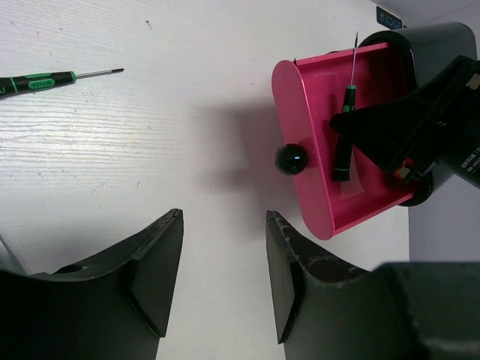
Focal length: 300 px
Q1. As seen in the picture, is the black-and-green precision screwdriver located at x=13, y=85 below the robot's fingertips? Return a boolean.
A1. false

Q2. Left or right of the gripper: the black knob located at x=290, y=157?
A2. right

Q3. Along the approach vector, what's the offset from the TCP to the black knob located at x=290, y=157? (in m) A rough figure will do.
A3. 0.11

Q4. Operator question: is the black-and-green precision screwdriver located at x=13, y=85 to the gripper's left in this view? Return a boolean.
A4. true

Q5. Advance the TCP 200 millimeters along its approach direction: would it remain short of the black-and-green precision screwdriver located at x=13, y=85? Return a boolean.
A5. false

